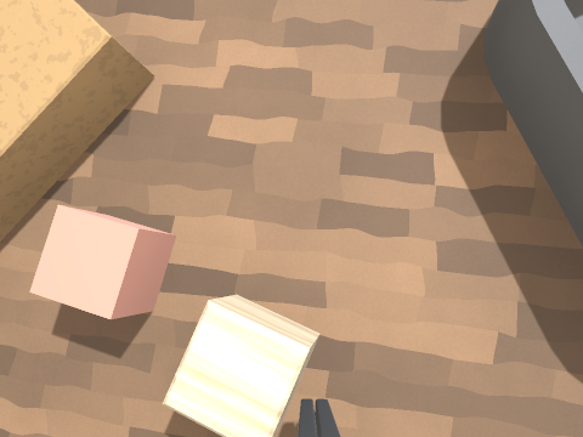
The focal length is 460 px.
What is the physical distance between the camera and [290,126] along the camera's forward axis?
0.550 feet

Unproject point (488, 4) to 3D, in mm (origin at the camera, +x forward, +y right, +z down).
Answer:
(161, 70, -76)

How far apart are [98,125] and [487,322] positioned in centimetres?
15.5

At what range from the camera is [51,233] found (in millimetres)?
146

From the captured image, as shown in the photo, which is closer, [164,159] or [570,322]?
[570,322]

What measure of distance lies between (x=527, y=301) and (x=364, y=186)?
0.065 metres

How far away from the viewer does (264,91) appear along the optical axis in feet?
0.560

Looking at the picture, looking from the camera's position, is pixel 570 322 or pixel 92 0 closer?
pixel 570 322

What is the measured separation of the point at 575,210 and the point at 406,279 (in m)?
0.056

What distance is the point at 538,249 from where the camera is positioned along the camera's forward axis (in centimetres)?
15.0

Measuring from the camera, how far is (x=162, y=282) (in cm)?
16.9

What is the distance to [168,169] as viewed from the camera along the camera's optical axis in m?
0.173

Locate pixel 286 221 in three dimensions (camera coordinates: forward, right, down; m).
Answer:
(0.164, -0.002, 0.001)

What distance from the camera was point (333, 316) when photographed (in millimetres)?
158

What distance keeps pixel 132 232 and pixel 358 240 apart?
0.074 m

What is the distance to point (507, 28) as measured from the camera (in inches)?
5.33
